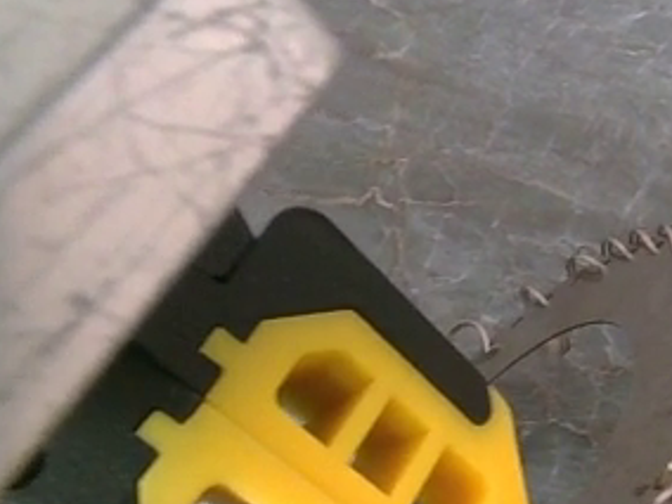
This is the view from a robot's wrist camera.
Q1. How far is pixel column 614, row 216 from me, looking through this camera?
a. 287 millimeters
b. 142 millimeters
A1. a. 287 millimeters

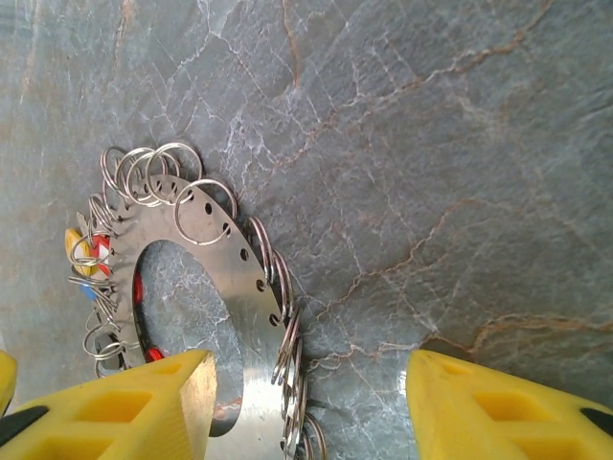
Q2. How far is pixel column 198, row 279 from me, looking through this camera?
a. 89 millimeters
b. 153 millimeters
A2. b. 153 millimeters

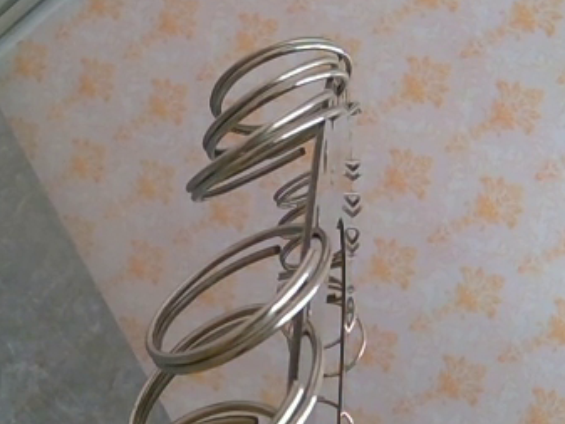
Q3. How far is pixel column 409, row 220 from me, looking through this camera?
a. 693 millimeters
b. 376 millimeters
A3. a. 693 millimeters

